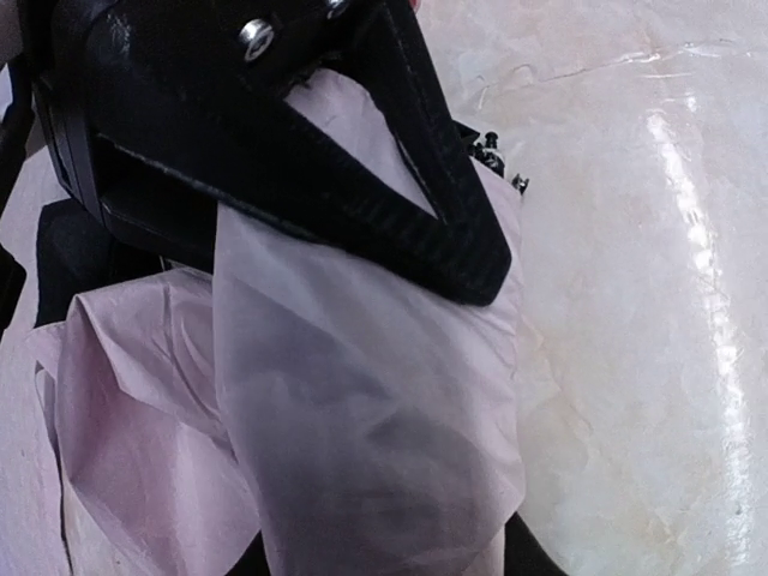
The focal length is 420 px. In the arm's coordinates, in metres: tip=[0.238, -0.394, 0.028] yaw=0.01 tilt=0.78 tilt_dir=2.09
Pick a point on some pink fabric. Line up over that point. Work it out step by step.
Pink fabric: pixel (307, 399)
Going straight down, the gripper lands at: (421, 479)
Offset right in the image ≈ 0.005 m (measured parallel to the ground, though from here the point appears left of the landing spot)
Offset up in the image ≈ 0.027 m
Image right, in the arm's axes = (cos(yaw), sin(yaw)) = (cos(0.01), sin(0.01)) = (1.000, 0.010)
Image up, in the arm's axes = (-sin(yaw), cos(yaw)) = (-0.010, 1.000)
Move = offset right * image right + offset up * image up = 0.005 * (1.000, 0.010) + 0.027 * (-0.010, 1.000) = (0.005, 0.027) m
Target = tip + move = (0.238, -0.394) + (0.005, 0.027) = (0.243, -0.367) m
Length of the move = sqrt(0.005^2 + 0.027^2) = 0.027 m
Lined up already (within 0.02 m)? 0.027 >= 0.02, so no
